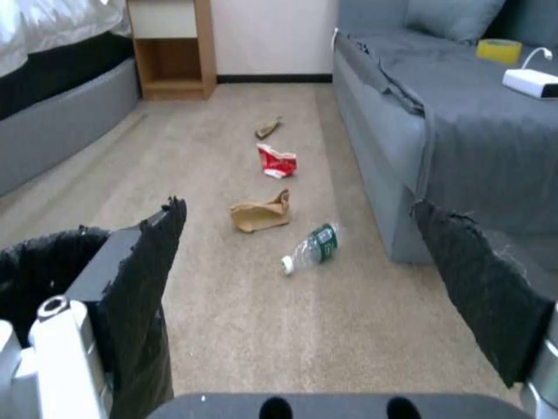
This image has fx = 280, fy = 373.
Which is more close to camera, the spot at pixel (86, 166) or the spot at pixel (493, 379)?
spot at pixel (493, 379)
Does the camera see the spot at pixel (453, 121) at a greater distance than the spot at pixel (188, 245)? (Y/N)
N
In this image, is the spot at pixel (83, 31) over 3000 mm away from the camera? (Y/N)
N
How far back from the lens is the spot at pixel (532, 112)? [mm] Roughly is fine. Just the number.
578
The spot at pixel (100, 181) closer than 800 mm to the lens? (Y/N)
N
